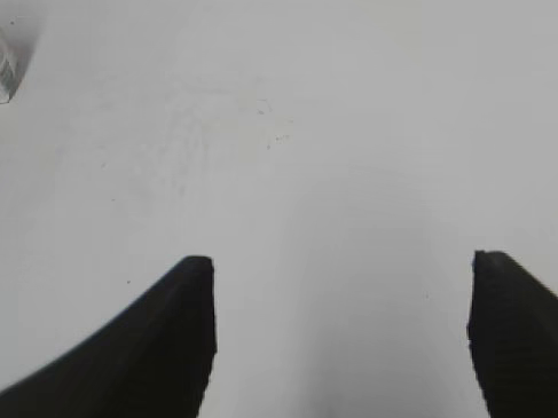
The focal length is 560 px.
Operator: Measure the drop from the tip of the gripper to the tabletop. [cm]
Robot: I'd estimate 23.4 cm.
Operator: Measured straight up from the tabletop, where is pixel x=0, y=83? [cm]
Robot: Its height is 1.6 cm.
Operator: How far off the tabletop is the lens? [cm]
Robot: It's 34.6 cm up.
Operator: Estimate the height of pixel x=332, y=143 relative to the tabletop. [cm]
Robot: Its height is 0.0 cm.
